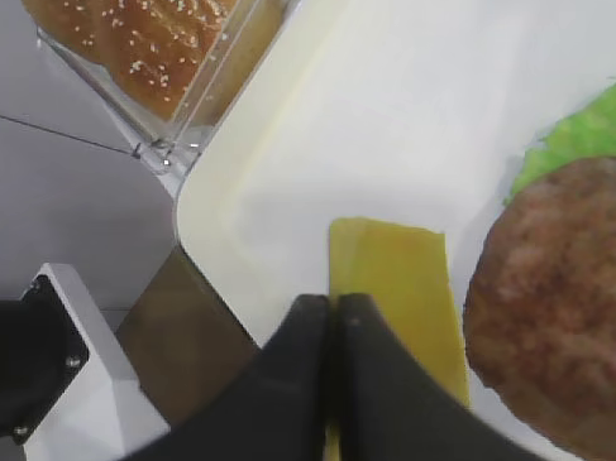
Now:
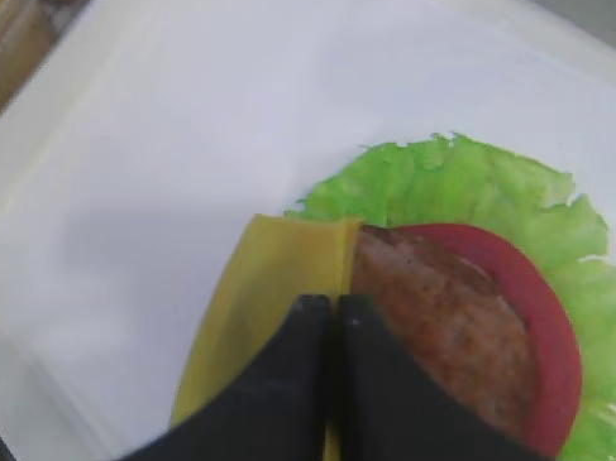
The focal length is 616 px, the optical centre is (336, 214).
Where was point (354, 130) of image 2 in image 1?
[590, 66]
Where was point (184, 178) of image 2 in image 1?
[411, 129]
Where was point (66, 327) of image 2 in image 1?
[312, 269]
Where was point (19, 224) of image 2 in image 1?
[263, 180]
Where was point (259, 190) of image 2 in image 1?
[489, 134]
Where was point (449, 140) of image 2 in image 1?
out of view
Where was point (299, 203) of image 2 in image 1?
[540, 142]
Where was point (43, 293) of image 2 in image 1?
[289, 240]
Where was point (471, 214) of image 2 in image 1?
out of view
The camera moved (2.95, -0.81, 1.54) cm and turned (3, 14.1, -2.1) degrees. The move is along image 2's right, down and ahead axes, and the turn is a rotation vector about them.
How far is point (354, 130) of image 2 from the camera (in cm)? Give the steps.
Same point in image 1: (590, 66)
Lens distortion: small
With the camera's turn undone = (590, 66) rotated by (-3, -14.1, 2.1) degrees = (428, 114)
Parallax in x = 428 - 354 = 74 px
Pixels from centre = 428 - 336 = 92 px
Depth = (focal length · move right - pixels from centre · move ahead) / parallax = (616 · 2.95 - 92 · 1.54) / 74 = (1817.2 - 141.68) / 74 = 1675.52 / 74 = 22.6 cm
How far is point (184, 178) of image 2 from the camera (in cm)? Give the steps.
Same point in image 1: (411, 129)
Lens distortion: small
With the camera's turn undone = (411, 129) rotated by (-3, -14.1, 2.1) degrees = (261, 162)
Parallax in x = 261 - 184 = 77 px
Pixels from centre = 261 - 336 = -75 px
Depth = (focal length · move right - pixels from centre · move ahead) / parallax = (616 · 2.95 - (-75) · 1.54) / 77 = (1817.2 - (-115.5)) / 77 = 1932.7 / 77 = 25.1 cm
